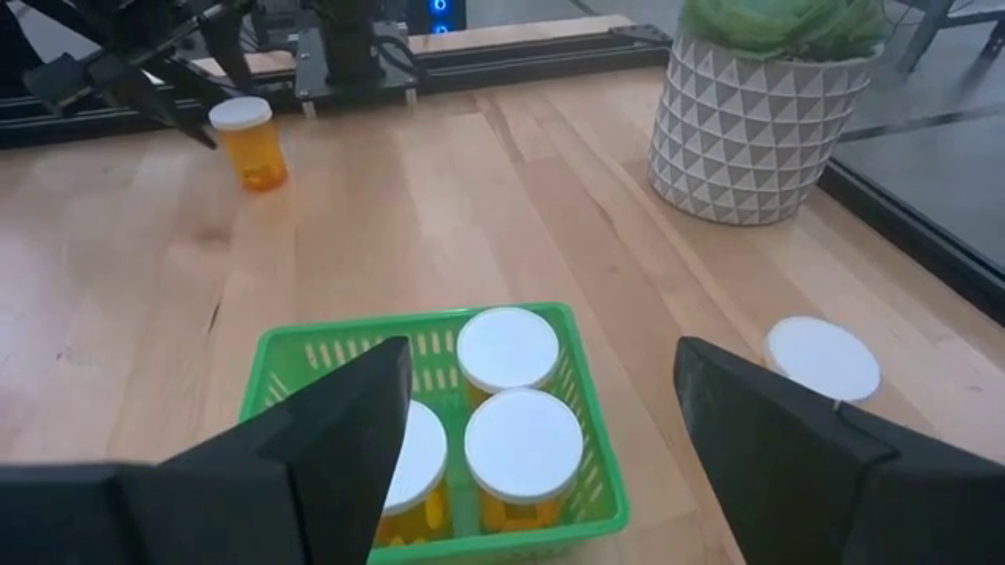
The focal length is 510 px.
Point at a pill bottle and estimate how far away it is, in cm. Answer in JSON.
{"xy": [242, 115], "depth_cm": 39.7}
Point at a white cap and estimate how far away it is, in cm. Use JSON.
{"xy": [525, 432], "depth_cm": 19.3}
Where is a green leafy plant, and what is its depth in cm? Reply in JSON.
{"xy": [804, 30], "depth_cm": 30.1}
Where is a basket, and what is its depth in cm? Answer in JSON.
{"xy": [302, 350], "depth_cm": 25.0}
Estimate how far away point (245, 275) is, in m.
0.357
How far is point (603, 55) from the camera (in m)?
0.594
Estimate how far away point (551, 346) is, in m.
0.223
